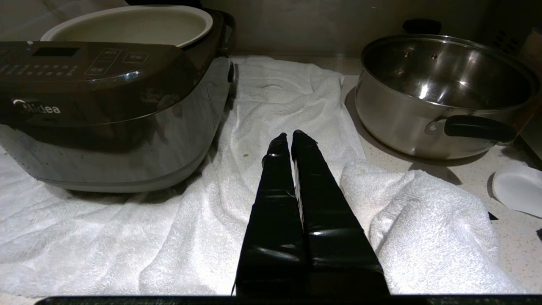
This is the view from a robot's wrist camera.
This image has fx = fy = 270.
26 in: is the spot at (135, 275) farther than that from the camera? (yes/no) No
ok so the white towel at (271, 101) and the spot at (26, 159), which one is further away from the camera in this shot The white towel at (271, 101)
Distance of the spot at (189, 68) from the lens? 11.5 in
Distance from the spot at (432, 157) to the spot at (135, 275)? 17.4 in
